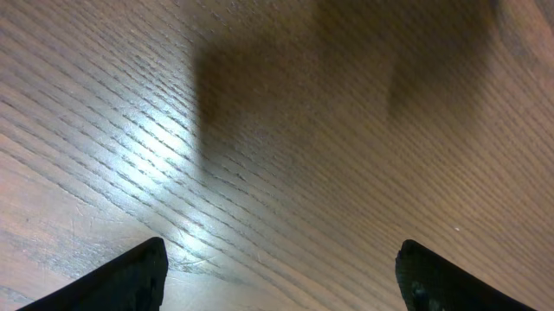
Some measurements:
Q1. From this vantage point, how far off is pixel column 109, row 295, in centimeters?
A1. 6.9 cm

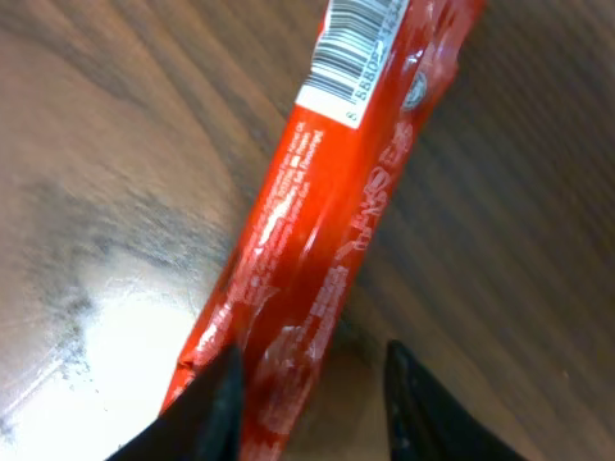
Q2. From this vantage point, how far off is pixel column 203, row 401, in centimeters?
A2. 6.8 cm

